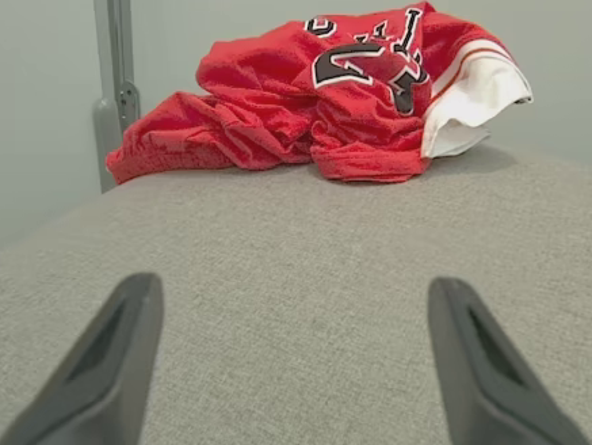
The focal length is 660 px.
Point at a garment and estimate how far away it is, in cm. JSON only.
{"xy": [362, 94], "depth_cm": 45.2}
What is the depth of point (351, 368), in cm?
29.9
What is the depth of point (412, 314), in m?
0.331
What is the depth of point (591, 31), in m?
0.749
